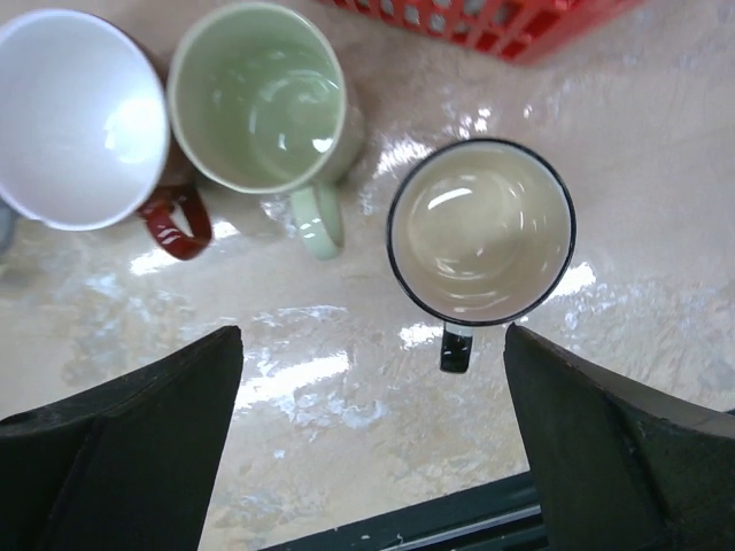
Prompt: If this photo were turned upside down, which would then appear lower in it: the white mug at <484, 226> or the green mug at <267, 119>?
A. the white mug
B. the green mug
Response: B

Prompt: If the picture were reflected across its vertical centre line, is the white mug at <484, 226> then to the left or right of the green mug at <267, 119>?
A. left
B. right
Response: A

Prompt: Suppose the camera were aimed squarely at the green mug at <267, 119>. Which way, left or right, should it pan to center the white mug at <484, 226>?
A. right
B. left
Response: A

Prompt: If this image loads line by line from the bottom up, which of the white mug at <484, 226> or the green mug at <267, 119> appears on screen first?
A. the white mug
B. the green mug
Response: A

